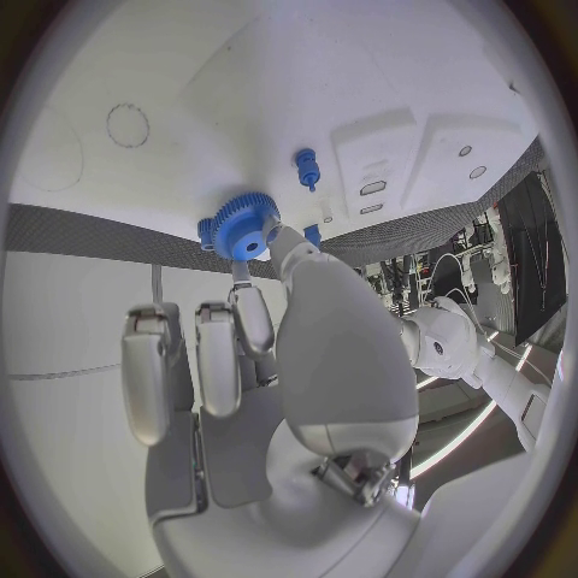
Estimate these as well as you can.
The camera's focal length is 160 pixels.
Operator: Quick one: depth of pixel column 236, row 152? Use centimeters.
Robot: I'd say 8.2 cm.
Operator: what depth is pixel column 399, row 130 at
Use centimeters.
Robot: It's roughly 6.6 cm from the lens.
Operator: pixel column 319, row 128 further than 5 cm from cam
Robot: yes
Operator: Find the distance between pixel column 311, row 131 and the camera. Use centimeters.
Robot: Pixel column 311, row 131 sits about 7.6 cm away.
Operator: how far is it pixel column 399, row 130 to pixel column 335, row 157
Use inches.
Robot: Best guess: 1.8 in.
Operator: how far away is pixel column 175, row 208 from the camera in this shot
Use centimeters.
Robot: Maybe 11.2 cm.
